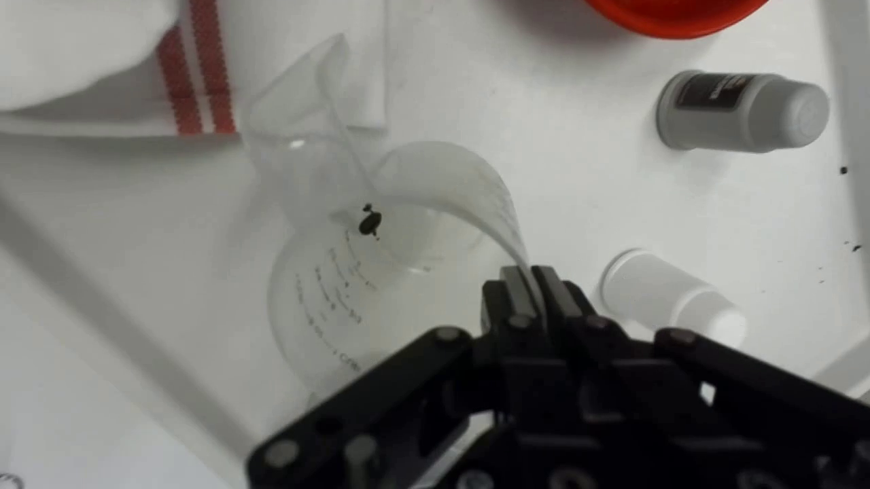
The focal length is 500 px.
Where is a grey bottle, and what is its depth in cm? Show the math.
Position in the image: (720, 112)
Edges: (741, 152), (743, 74)
Apparent size = sqrt((743 - 741)^2 + (152 - 74)^2) = 78 px
Actual size: about 4.0 cm
Depth = focal length * actual size / apparent size = 500 * 4.0 / 78 = 25.6 cm
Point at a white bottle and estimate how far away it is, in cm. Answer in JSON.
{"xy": [652, 293], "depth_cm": 28.4}
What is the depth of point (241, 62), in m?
0.204
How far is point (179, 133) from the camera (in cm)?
19.2
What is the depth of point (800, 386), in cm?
10.5
